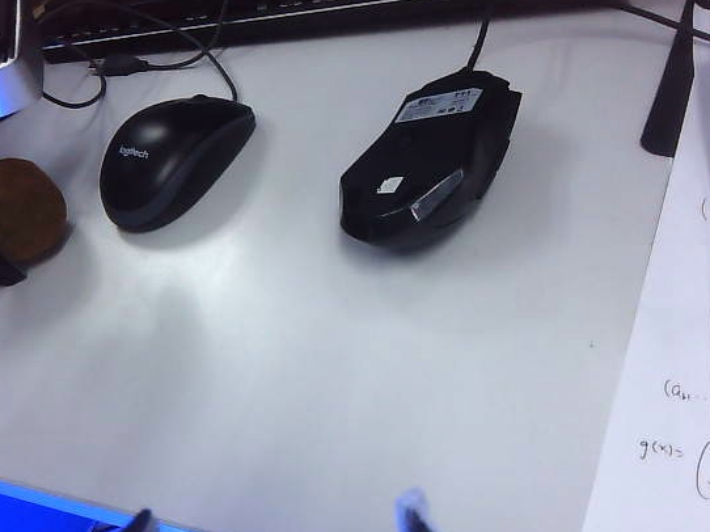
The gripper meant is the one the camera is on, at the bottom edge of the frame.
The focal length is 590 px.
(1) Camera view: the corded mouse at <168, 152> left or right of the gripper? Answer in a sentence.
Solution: From the hand's current position, the corded mouse at <168, 152> is to the left.
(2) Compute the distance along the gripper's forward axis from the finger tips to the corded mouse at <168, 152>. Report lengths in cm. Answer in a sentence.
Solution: Moving straight along its axis, the tool tip reaches the level of the corded mouse at <168, 152> after 24.5 centimeters.
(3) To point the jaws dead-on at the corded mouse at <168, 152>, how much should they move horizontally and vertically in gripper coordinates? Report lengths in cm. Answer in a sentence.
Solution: The sideways and vertical offset from the gripper's axis to the corded mouse at <168, 152> is 8.5 centimeters to the left and 2.5 centimeters down.
